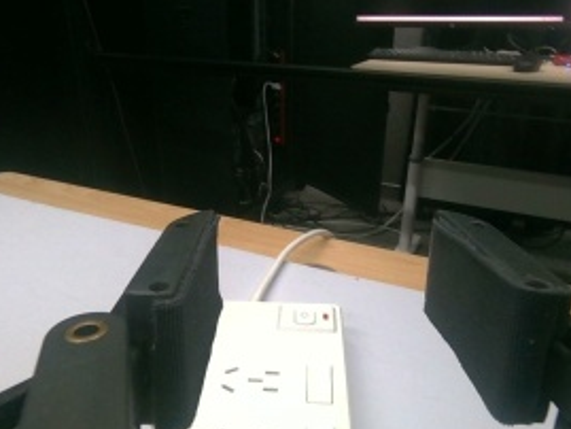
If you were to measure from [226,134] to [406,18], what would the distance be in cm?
74.8

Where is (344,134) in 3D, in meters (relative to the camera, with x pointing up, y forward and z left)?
(0.358, 2.088, -0.265)

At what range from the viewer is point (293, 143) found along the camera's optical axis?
7.466ft

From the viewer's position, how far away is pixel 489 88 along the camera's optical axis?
1014 millimetres

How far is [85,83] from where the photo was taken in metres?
1.49

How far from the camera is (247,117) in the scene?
2.05 m

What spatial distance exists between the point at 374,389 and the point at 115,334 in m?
0.25

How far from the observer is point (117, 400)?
5.2cm

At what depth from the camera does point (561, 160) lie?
168.8 cm

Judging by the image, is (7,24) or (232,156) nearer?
(7,24)

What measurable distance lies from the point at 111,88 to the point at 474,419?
5.114ft

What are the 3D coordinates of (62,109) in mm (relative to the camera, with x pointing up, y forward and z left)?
(338, 1462, 718)

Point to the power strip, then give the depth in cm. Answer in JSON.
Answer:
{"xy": [281, 398], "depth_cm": 24.5}

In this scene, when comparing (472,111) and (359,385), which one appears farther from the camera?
(472,111)

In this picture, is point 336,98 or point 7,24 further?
point 336,98

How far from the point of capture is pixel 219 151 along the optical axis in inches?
69.89

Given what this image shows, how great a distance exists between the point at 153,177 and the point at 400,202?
109.9 centimetres

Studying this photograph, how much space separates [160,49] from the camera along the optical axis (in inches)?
59.31
